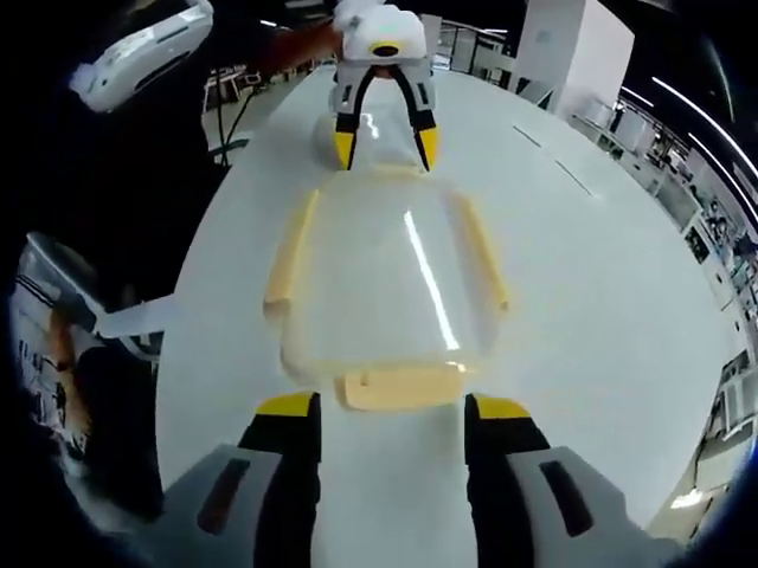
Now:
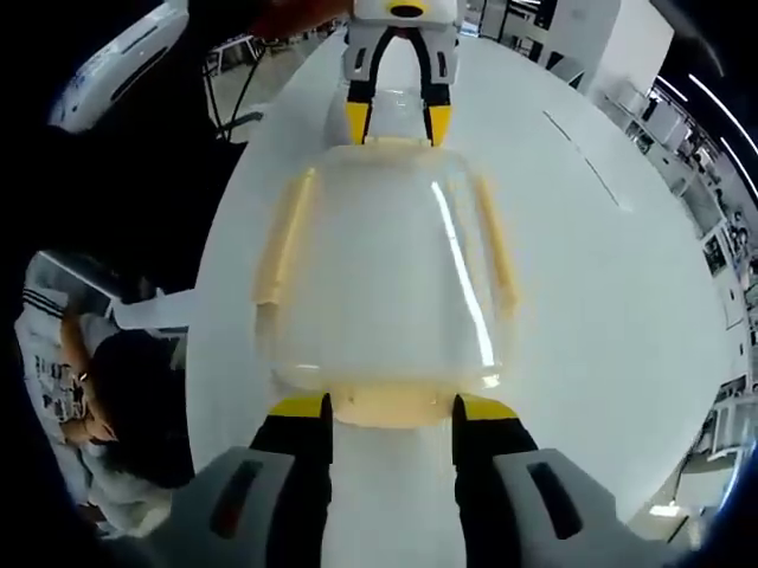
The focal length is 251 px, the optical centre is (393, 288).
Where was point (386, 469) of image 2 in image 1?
[383, 448]
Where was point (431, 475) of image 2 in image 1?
[439, 453]
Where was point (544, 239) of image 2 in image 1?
[521, 218]
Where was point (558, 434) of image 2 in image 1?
[575, 397]
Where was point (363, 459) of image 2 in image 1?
[353, 438]
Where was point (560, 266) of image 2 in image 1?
[541, 240]
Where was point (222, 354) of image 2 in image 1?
[200, 329]
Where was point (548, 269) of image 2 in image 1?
[529, 241]
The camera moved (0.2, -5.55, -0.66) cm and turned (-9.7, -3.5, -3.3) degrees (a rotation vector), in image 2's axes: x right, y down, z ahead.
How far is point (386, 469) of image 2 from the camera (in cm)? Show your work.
Match in image 1: (383, 448)
Lens distortion: too large to triangulate
Depth ≈ 13.7 cm
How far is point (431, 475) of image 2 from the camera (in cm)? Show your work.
Match in image 1: (439, 453)
Lens distortion: too large to triangulate
Depth ≈ 13.6 cm
